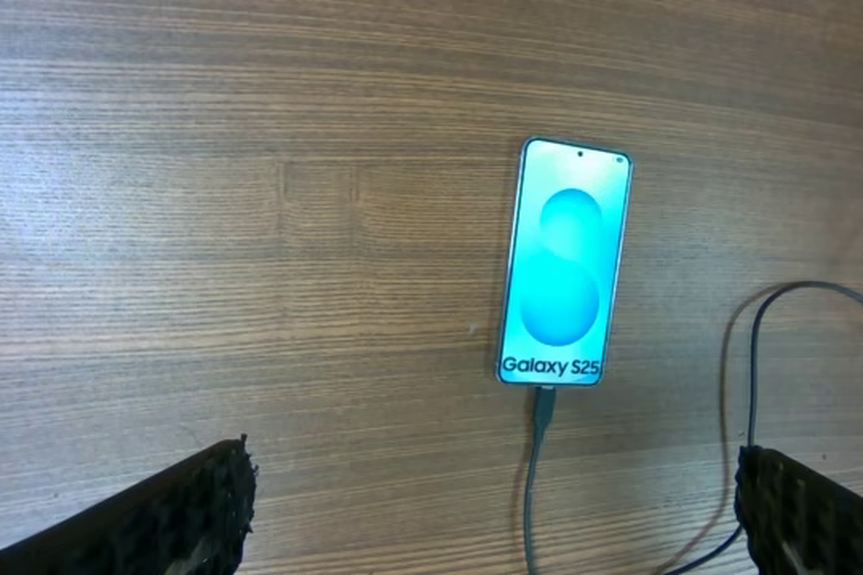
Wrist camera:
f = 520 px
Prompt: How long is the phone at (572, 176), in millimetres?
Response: 144 millimetres

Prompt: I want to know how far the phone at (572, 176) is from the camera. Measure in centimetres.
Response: 30.7 centimetres

